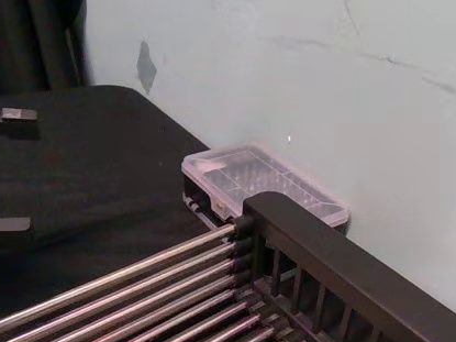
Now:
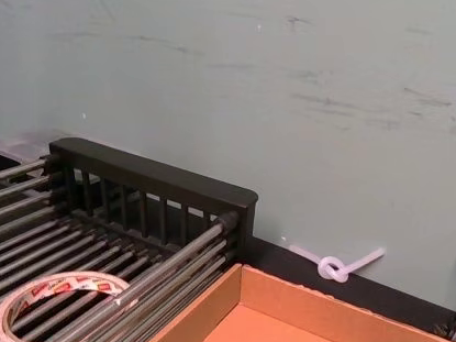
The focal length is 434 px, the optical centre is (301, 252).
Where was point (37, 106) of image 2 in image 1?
[241, 114]
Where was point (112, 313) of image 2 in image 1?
out of view
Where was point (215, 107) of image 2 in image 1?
out of view
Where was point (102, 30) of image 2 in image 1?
[337, 41]
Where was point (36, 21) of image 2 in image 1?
[259, 18]
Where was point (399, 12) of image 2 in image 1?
out of view
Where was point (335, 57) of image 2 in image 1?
out of view
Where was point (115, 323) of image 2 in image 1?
out of view
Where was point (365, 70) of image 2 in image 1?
out of view
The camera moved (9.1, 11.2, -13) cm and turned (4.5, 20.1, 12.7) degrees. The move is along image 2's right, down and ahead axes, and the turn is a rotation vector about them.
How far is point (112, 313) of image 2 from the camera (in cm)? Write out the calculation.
In image 1: out of view, so can't triangulate
Estimated depth ≈ 24.0 cm
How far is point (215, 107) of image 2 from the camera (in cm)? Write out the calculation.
In image 1: out of view, so can't triangulate
Estimated depth ≈ 43.9 cm
